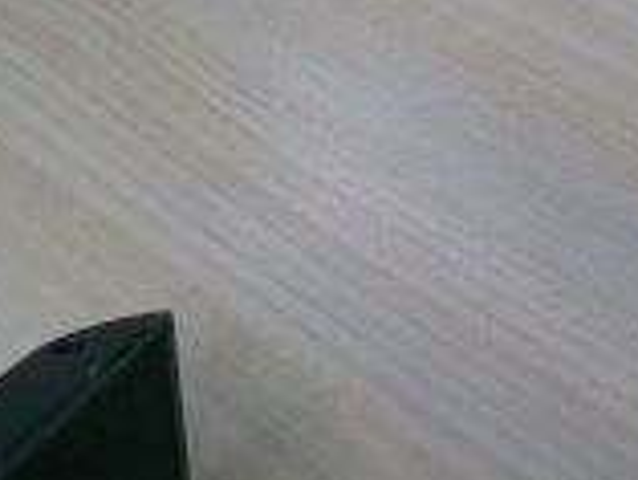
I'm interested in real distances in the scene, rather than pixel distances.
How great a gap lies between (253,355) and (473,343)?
0.03 meters

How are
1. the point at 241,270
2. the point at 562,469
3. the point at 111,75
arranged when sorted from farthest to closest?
1. the point at 111,75
2. the point at 241,270
3. the point at 562,469

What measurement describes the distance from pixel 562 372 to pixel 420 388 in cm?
1.8

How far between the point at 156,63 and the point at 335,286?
0.05m

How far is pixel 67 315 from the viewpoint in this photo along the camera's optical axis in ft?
0.41

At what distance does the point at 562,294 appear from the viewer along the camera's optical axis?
0.11 meters

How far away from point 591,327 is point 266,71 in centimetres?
6.3

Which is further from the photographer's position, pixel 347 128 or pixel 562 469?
pixel 347 128

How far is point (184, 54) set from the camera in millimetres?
142

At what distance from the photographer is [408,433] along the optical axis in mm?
107

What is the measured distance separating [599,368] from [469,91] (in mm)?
46

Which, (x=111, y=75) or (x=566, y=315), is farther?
(x=111, y=75)

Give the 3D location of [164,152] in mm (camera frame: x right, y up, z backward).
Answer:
(-21, 12, -134)

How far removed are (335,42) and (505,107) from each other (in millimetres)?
29

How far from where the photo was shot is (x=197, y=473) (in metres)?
0.11

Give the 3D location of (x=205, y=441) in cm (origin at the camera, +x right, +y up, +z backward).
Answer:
(-1.3, -2.5, -11.3)

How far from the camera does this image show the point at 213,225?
12.7cm

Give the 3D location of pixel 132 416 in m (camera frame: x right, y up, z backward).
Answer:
(-0.015, -0.015, -0.080)

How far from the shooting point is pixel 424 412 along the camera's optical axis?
10.8cm

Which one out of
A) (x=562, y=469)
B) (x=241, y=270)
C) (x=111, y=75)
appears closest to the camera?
(x=562, y=469)

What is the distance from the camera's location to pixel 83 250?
0.13m

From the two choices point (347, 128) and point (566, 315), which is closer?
point (566, 315)

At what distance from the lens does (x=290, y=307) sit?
11.9 centimetres
